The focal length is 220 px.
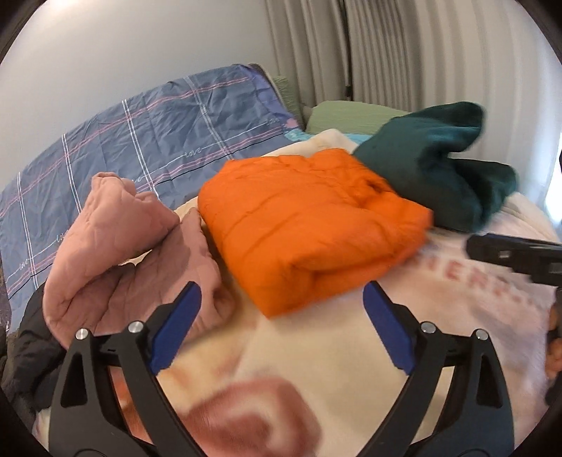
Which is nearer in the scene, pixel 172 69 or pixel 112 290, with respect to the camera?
pixel 112 290

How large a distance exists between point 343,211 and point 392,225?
43 millimetres

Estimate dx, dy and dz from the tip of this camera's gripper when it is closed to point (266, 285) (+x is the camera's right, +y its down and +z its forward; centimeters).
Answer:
(-1.0, 0.8, 0.9)

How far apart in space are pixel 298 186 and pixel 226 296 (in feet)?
0.419

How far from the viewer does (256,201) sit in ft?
0.671

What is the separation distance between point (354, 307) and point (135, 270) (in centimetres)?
23.9

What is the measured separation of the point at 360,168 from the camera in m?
0.255

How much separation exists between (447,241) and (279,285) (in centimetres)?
20.8

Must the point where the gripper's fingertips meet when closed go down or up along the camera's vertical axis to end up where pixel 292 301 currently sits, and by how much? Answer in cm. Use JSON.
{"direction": "down", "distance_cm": 2.3}

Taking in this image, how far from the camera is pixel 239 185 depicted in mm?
253

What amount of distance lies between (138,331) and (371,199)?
8.34 inches

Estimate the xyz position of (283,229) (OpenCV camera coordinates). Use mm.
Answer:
(1, 5, 161)

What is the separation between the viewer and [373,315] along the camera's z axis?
96mm

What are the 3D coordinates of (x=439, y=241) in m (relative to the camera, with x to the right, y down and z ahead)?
(0.187, 0.023, 0.202)

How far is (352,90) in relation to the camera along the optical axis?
2.938 ft

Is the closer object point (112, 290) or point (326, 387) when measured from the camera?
point (326, 387)

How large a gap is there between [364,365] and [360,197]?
0.504 ft

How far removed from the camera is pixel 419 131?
222 mm

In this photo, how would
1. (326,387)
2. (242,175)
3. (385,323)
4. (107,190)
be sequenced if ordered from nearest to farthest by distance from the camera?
(385,323) < (326,387) < (107,190) < (242,175)

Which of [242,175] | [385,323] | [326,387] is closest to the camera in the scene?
[385,323]

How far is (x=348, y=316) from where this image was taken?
158 millimetres

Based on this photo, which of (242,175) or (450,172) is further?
(242,175)

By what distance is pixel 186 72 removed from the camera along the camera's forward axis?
2.604ft

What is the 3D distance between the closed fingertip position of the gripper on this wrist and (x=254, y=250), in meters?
0.035

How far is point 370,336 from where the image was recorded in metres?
0.138

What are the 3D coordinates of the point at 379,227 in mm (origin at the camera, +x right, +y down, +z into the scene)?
(76, 4, 155)

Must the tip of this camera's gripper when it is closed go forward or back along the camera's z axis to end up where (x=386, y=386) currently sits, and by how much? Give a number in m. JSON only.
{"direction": "back", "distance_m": 0.028}
